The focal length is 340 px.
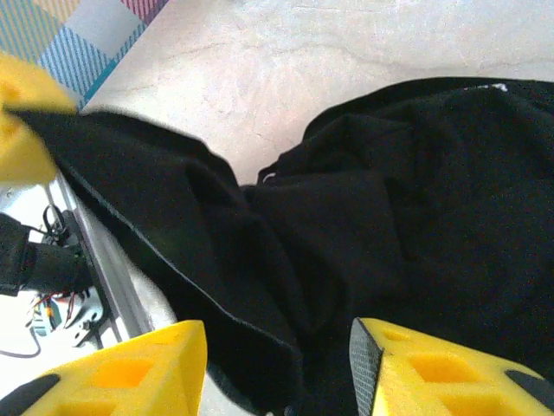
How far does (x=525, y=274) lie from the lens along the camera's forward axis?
0.585 ft

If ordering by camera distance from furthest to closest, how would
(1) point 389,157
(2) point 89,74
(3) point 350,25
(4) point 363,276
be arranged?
(2) point 89,74 → (3) point 350,25 → (1) point 389,157 → (4) point 363,276

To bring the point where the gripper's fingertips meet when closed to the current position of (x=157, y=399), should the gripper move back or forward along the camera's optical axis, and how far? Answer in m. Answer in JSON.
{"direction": "back", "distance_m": 0.035}

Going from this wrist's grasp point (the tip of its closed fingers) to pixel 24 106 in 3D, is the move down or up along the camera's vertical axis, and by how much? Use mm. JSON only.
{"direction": "up", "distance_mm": 70}

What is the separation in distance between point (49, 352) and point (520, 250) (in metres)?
0.525

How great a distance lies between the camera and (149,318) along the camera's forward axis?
374mm

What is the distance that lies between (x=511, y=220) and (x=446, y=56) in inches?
6.82

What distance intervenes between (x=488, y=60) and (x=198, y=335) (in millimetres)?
308

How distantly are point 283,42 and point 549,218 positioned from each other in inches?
12.53

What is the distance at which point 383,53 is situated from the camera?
321 mm

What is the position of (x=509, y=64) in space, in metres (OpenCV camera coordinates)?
(0.185, -0.113, 0.264)

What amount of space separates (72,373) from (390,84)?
319 mm

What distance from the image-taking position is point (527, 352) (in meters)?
0.176

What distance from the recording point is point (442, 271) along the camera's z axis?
0.650ft

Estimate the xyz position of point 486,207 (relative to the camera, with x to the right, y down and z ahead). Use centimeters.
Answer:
(12.2, -0.1, 19.3)

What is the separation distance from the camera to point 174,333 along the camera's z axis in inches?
3.19

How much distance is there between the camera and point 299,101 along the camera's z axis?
0.355 m

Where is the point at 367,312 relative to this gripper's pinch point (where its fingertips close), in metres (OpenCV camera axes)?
(0.052, 0.023, 0.098)

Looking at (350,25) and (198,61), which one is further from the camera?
(198,61)

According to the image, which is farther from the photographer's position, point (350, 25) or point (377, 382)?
point (350, 25)

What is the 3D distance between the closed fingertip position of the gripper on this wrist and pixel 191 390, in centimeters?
2.6

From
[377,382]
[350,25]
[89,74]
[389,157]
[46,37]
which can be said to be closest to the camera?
[377,382]

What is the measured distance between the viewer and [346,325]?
183 millimetres

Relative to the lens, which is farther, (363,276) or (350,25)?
(350,25)

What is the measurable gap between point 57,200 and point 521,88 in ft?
1.981

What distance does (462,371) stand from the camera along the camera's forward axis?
6.5 cm

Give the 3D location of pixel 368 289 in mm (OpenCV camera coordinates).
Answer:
(53, 45, 189)
